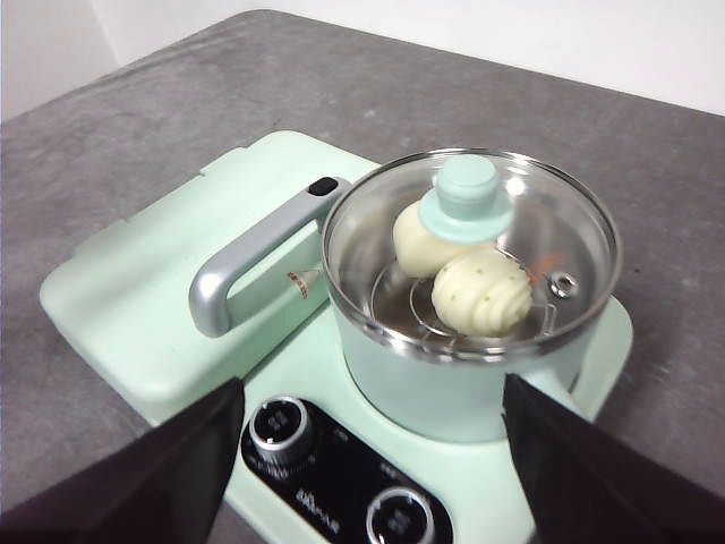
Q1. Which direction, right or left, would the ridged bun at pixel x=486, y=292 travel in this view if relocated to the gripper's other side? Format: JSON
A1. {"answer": "left"}

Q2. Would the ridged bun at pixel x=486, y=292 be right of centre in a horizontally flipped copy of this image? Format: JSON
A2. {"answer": "no"}

